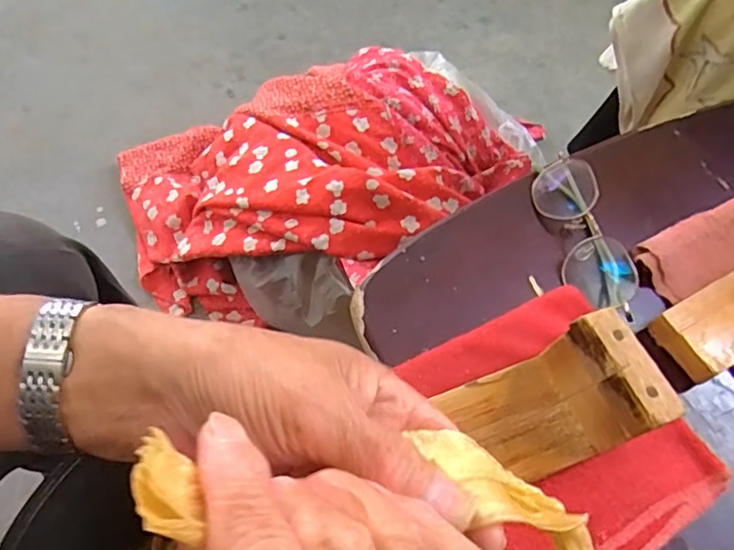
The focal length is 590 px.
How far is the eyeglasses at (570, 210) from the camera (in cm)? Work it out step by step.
Endpoints: (558, 157), (629, 321)
True size ~ 12.7 cm
Size in the image = sqrt((629 - 558)**2 + (321 - 157)**2) = 179 px
Distance from the camera = focal length * true size / size in the image = 590 * 12.7 / 179 = 41.9 cm
